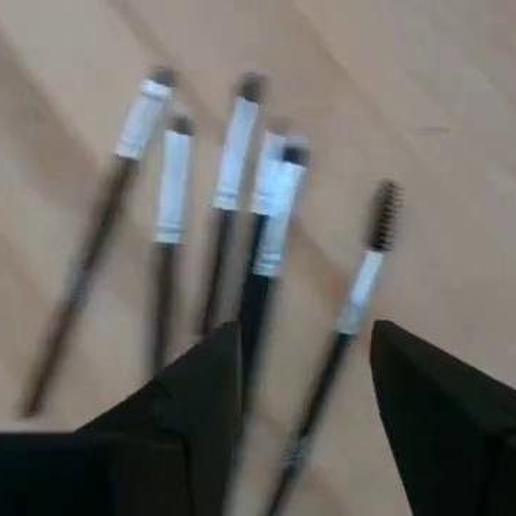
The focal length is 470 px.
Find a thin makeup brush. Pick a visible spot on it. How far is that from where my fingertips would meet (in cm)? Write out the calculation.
Where the fingertips would meet: at (303, 339), depth ≈ 10.9 cm
Thin makeup brush: at (156, 88), depth ≈ 17.2 cm
Ahead = object depth - fingertip depth = 17.2 - 10.9 = 6.3 cm
Right of the fingertips ≈ -4.8 cm
Down from the fingertips ≈ -8.3 cm
Total distance = √(ahead² + right² + down²) = √(6.3² + (-4.8)² + (-8.3)²) = 11.5 cm
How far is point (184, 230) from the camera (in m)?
0.17
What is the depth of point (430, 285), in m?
0.15
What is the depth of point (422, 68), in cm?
15.8
